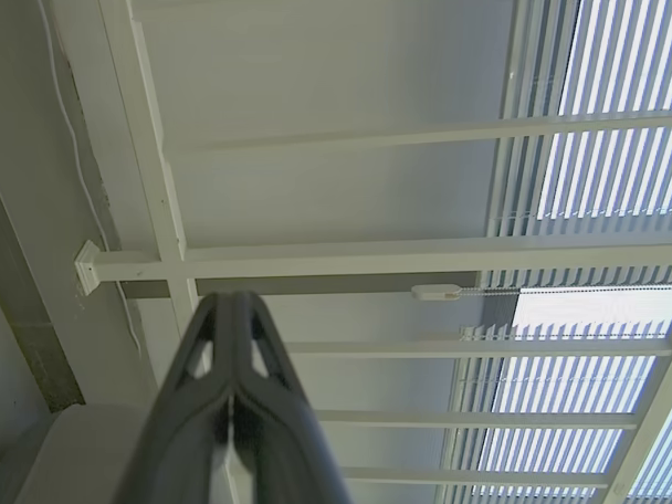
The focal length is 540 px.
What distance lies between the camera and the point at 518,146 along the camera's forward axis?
964 mm

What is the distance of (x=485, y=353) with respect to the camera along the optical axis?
103.7 centimetres

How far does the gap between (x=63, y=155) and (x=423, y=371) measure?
898 millimetres

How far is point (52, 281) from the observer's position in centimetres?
76.0

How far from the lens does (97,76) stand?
0.893 metres

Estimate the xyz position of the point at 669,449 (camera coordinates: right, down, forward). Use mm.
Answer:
(762, 460, 1398)

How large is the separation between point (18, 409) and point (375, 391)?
2.617 ft

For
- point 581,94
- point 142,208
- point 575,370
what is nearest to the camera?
point 581,94

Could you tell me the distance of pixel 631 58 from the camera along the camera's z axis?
0.890 meters

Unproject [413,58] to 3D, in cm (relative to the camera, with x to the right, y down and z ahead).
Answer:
(12.5, -32.6, 96.8)

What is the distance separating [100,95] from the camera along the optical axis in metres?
0.909

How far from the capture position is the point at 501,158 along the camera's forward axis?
0.980 metres

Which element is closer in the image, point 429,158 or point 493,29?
point 493,29

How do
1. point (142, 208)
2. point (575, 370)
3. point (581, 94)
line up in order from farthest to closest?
point (575, 370)
point (142, 208)
point (581, 94)

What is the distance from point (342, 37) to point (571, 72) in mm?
350

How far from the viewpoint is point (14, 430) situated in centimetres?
74.9

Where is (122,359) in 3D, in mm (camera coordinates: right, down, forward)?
(-434, 221, 1042)

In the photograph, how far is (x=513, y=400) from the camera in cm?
118.0

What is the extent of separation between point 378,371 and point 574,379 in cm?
37.8

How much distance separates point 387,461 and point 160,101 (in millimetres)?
986

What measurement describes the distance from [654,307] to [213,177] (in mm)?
832

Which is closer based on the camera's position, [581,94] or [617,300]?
[581,94]

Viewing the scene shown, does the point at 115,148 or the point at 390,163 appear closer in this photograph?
the point at 115,148
